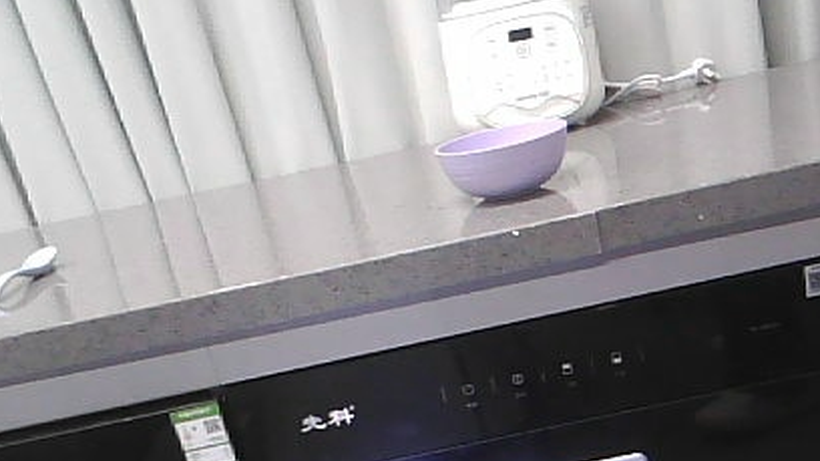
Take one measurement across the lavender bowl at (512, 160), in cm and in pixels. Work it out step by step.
Actual size ≈ 11.7 cm
Endpoints: (445, 172), (564, 151)
Size in pixels = sqrt((564 - 445)^2 + (172 - 151)^2) = 121 px
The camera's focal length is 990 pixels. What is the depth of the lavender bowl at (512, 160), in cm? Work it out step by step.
Distance from the camera = focal length * actual size / size in pixels = 990 * 11.7 / 121 = 95.7 cm
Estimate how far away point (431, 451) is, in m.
0.952
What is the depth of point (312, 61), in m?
1.463
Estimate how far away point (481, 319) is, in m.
0.908
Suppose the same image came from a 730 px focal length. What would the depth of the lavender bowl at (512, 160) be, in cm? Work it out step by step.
Distance from the camera = focal length * actual size / size in pixels = 730 * 11.7 / 121 = 70.6 cm
